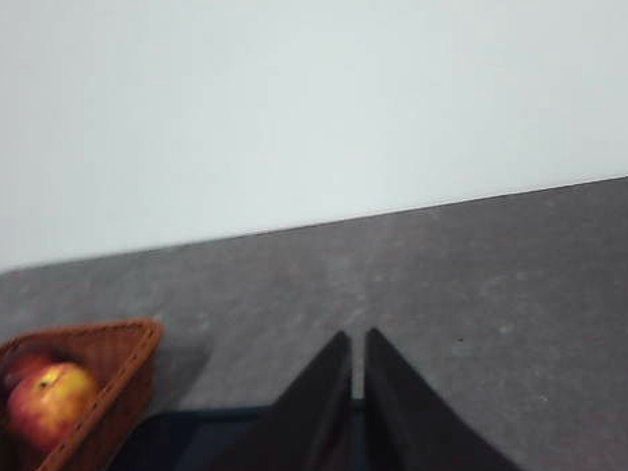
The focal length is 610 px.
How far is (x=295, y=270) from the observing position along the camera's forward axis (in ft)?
2.483

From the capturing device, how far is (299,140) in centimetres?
80.1

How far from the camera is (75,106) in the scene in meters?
0.859

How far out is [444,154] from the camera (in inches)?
29.94

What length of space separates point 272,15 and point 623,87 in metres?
0.417

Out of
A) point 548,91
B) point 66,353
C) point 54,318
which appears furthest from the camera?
point 54,318

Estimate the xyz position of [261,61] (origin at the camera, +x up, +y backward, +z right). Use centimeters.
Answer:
(21.8, -76.0, -6.5)

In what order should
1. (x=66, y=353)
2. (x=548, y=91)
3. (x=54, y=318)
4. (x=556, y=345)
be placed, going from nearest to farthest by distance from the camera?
(x=556, y=345), (x=66, y=353), (x=548, y=91), (x=54, y=318)

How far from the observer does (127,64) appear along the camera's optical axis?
31.78 inches

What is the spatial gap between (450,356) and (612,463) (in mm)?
162

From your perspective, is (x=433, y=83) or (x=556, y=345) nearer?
(x=556, y=345)

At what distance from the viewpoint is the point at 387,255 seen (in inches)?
28.34

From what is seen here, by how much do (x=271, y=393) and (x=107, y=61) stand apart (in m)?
0.505

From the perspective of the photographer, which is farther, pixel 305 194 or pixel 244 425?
pixel 305 194

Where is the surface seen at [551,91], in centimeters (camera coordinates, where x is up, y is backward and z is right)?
(16.8, -69.0, 27.7)

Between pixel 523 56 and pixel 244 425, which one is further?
pixel 523 56

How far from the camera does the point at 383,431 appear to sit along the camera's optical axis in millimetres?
94

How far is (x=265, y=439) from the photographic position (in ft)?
0.274

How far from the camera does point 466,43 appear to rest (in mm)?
688

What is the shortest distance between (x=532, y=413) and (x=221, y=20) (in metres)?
0.567

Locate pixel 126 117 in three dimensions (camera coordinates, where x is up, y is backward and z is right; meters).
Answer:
(0.163, -0.848, -0.256)

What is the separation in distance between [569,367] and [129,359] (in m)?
0.371

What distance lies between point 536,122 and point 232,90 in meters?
0.384
